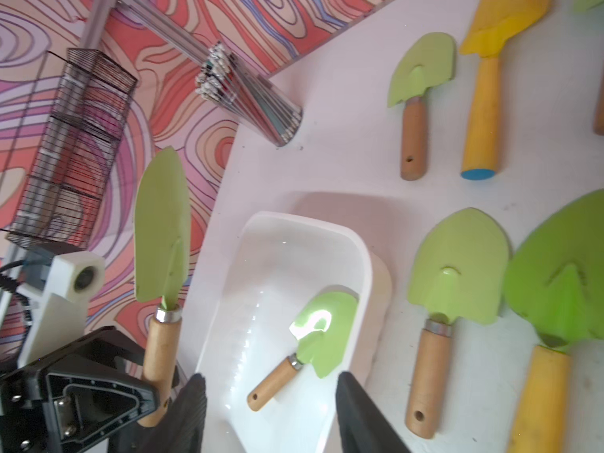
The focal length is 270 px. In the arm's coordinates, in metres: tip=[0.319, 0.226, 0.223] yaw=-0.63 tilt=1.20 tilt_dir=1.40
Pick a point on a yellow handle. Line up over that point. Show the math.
Yellow handle: pixel (534, 451)
Where the gripper would land: (467, 397)
Offset right in the image ≈ 0.034 m
Offset up in the image ≈ -0.027 m
Image right, in the arm's axes = (cos(yaw), sin(yaw)) = (cos(-0.63), sin(-0.63)) = (0.808, -0.589)
Image up, in the arm's axes = (-sin(yaw), cos(yaw)) = (0.589, 0.808)
Move = offset right × image right + offset up × image up = 0.034 × (0.808, -0.589) + (-0.027) × (0.589, 0.808) = (0.012, -0.042) m
Target = tip + move = (0.319, 0.226) + (0.012, -0.042) = (0.331, 0.184) m
Length of the move = √(0.012² + (-0.042)²) = 0.044 m
Already lined up (within 0.02 m)? 0.044 ≥ 0.02, so no
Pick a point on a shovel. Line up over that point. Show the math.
Shovel: pixel (462, 255)
Where the gripper would land: (467, 397)
Offset right in the image ≈ 0.033 m
Offset up in the image ≈ 0.102 m
Image right, in the arm's axes = (cos(yaw), sin(yaw)) = (cos(-0.63), sin(-0.63)) = (0.808, -0.589)
Image up, in the arm's axes = (-sin(yaw), cos(yaw)) = (0.589, 0.808)
Move = offset right × image right + offset up × image up = 0.033 × (0.808, -0.589) + 0.102 × (0.589, 0.808) = (0.087, 0.063) m
Target = tip + move = (0.319, 0.226) + (0.087, 0.063) = (0.406, 0.289) m
Length of the move = √(0.087² + 0.063²) = 0.107 m
Already lined up (within 0.02 m)? 0.107 ≥ 0.02, so no
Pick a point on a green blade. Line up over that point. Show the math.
Green blade: pixel (162, 205)
Where the gripper would land: (467, 397)
Offset right in the image ≈ -0.082 m
Offset up in the image ≈ 0.105 m
Image right, in the arm's axes = (cos(yaw), sin(yaw)) = (cos(-0.63), sin(-0.63)) = (0.808, -0.589)
Image up, in the arm's axes = (-sin(yaw), cos(yaw)) = (0.589, 0.808)
Move = offset right × image right + offset up × image up = -0.082 × (0.808, -0.589) + 0.105 × (0.589, 0.808) = (-0.004, 0.133) m
Target = tip + move = (0.319, 0.226) + (-0.004, 0.133) = (0.315, 0.359) m
Length of the move = √((-0.004)² + 0.133²) = 0.133 m
Already lined up (within 0.02 m)? 0.133 ≥ 0.02, so no
